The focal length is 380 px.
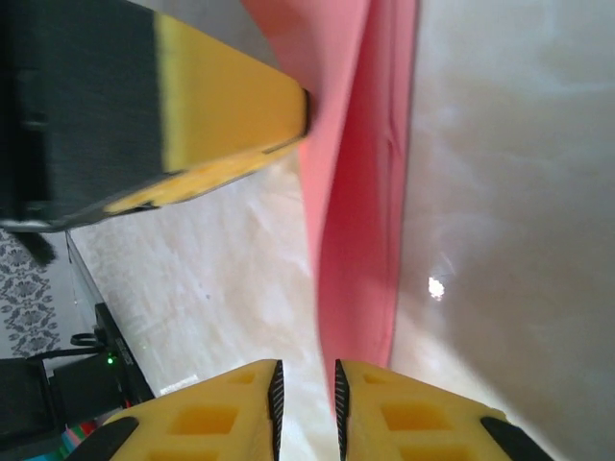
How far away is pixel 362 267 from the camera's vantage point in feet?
0.378

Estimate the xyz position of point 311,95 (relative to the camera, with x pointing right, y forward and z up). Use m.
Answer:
(0.001, 0.119, 0.044)

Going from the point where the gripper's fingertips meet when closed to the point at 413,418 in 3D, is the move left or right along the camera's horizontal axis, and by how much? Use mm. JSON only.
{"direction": "right", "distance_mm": 19}

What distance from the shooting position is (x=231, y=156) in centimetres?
9.5

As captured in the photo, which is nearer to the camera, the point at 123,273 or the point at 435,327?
the point at 435,327

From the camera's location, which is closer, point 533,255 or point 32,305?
point 533,255

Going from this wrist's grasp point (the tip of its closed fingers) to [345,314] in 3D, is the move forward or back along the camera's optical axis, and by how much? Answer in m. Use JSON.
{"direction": "forward", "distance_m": 0.031}

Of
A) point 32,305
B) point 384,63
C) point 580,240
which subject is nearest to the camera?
point 580,240

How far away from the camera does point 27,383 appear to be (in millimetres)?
346

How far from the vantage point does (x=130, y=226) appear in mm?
310

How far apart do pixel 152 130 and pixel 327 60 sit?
0.183 feet

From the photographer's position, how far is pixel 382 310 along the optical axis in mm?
113

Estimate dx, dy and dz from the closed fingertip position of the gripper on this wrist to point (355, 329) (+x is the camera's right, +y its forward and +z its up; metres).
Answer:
(0.015, 0.029, 0.004)

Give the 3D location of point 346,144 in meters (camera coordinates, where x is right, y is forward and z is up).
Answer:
(0.011, 0.110, 0.026)

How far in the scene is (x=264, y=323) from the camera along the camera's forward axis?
0.558ft

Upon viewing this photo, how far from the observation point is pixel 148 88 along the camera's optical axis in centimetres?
8.5

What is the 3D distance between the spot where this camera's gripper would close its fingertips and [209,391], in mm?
29

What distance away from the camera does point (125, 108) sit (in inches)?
3.40

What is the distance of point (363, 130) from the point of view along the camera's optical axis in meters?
0.105

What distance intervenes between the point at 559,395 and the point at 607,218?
0.128 ft

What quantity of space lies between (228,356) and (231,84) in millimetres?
158

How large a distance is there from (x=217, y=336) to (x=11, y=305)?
58.6cm

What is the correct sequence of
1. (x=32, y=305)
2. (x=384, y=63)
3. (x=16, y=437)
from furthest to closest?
(x=32, y=305) > (x=16, y=437) > (x=384, y=63)

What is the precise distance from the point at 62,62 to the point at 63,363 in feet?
1.279

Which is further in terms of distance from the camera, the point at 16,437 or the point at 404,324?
the point at 16,437

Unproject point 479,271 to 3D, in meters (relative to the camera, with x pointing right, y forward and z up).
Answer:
(0.040, 0.089, -0.009)

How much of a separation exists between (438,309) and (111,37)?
102mm
